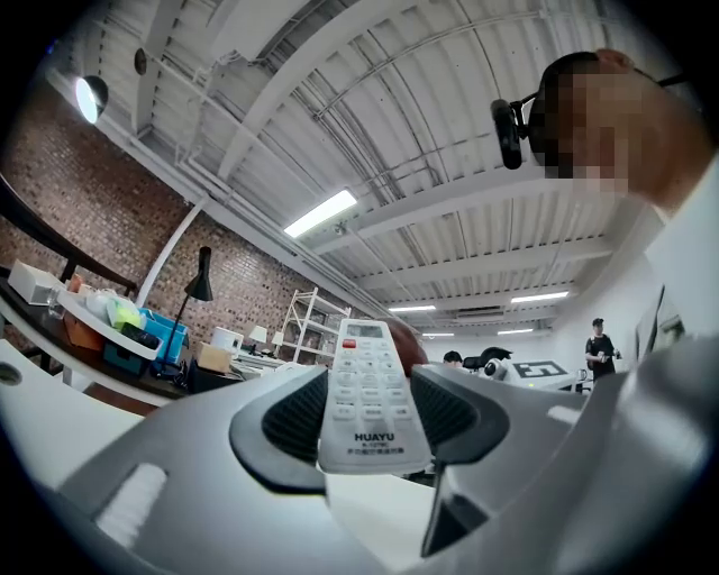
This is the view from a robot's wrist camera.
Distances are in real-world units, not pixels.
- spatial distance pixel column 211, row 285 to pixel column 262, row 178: 1.74 m
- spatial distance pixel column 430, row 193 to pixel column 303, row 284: 2.74 m
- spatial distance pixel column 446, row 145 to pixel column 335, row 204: 1.33 m
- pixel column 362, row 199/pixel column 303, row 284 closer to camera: pixel column 362, row 199
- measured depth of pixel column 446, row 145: 1.36 m
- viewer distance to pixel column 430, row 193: 1.78 m
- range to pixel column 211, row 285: 1.98 m
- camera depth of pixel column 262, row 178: 2.05 m
